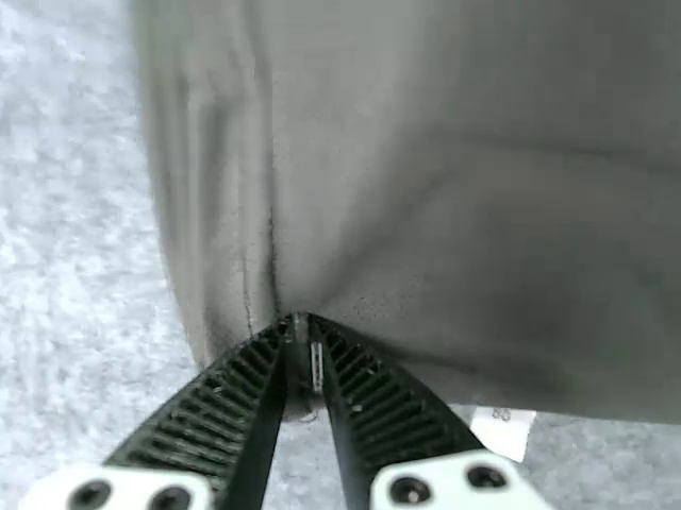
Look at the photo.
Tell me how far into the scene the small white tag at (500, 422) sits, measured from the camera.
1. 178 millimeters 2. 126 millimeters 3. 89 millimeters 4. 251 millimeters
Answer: 2. 126 millimeters
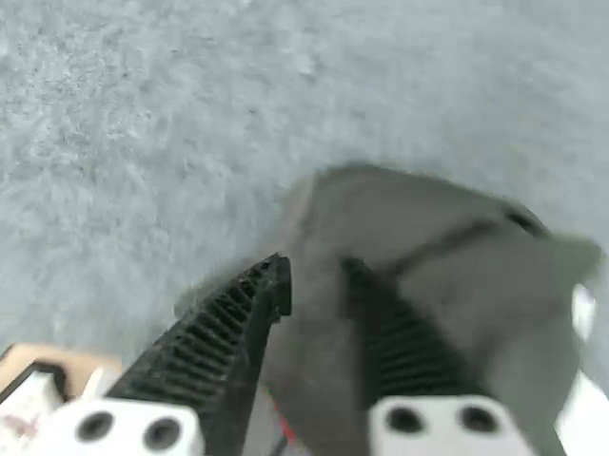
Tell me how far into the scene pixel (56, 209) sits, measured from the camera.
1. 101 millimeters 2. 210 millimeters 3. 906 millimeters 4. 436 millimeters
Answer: 2. 210 millimeters
